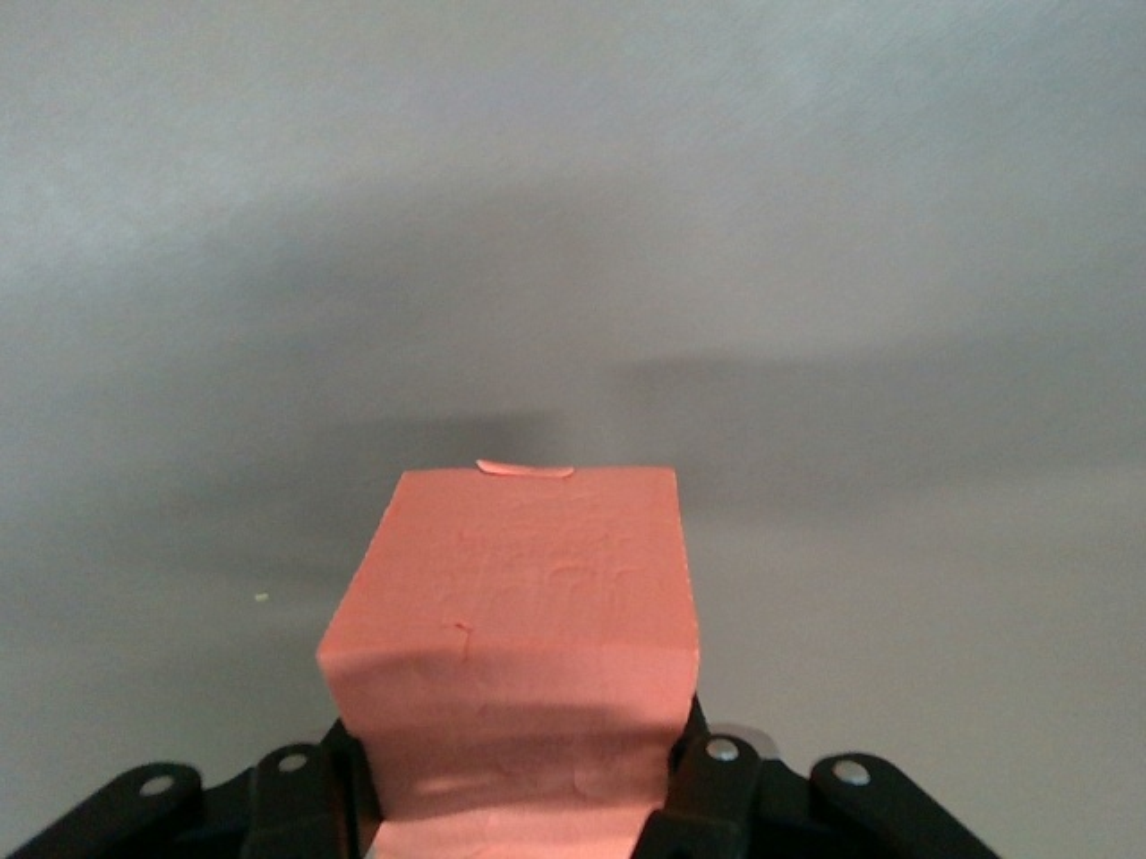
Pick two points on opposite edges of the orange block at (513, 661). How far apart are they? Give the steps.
True span ≈ 6.4 cm
Opposite edges: (319, 661), (697, 661)
Span in pixels = 697 - 319 = 378 px
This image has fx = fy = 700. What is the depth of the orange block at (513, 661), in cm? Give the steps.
Depth = focal length * true span / span in pixels = 700 * 6.4 / 378 = 11.9 cm
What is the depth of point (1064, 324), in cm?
21.9
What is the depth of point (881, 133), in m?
0.201
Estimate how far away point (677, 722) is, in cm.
12.2
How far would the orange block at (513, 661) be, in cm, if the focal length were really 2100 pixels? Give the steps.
Depth = focal length * true span / span in pixels = 2100 * 6.4 / 378 = 35.6 cm
